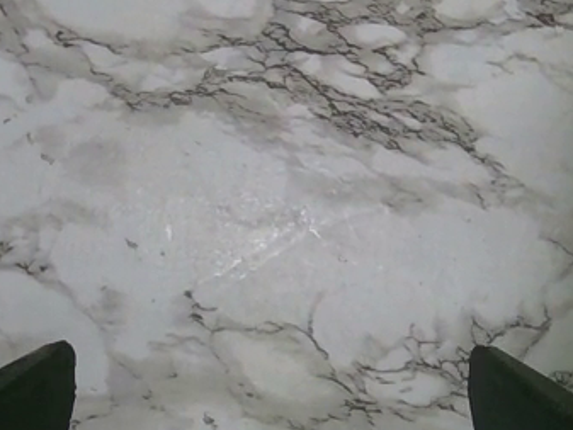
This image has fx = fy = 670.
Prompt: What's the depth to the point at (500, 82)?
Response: 27.4 cm

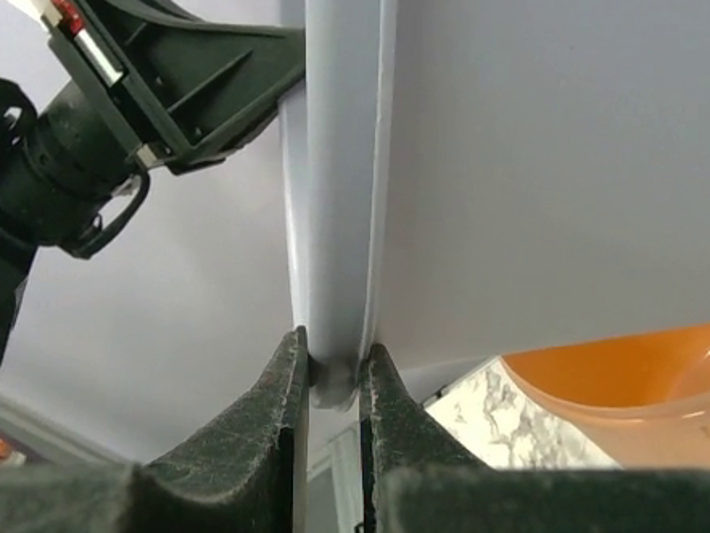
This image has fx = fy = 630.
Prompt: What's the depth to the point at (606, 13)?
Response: 12.3 cm

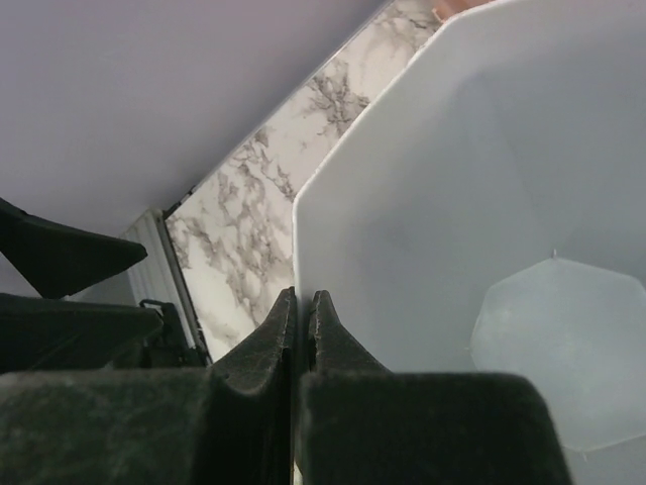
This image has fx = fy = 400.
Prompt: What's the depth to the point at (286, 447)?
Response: 7.1 cm

